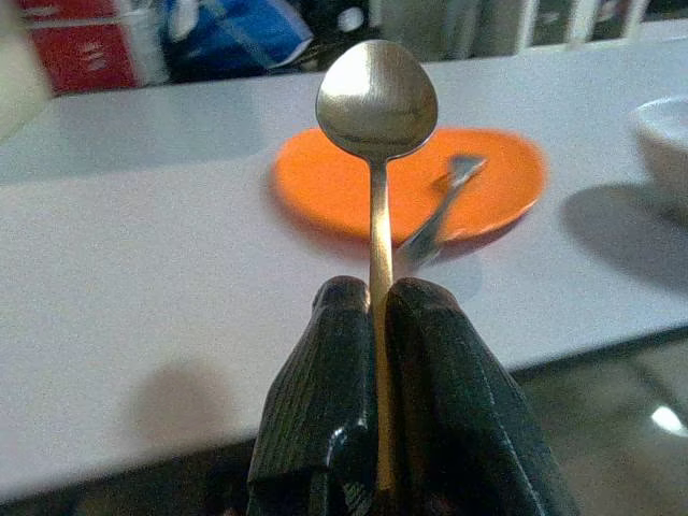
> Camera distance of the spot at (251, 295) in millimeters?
259 millimeters
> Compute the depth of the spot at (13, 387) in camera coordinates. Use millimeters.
214 millimeters
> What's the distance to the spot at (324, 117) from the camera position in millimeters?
141 millimeters
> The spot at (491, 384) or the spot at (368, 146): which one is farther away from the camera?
the spot at (368, 146)
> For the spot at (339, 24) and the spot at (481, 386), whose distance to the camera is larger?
the spot at (339, 24)
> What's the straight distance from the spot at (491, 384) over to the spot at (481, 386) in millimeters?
2 millimeters
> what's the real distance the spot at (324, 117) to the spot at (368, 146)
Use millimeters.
18 millimeters
